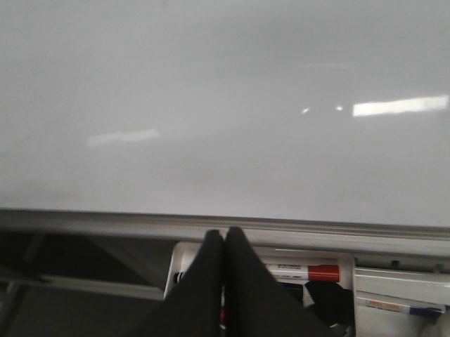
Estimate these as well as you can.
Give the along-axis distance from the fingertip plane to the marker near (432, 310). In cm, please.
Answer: 17.2 centimeters forward.
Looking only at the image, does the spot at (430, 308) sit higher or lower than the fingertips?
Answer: In the image, the spot at (430, 308) appears lower than the fingertips.
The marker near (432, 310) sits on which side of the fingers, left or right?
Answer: Looks like right.
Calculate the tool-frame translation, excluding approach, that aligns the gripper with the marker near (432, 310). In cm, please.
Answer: Move the gripper 20.7 centimeters right and 19.2 centimeters down.
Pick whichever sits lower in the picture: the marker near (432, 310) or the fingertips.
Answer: In the picture, the marker near (432, 310) appears lower than the fingertips.
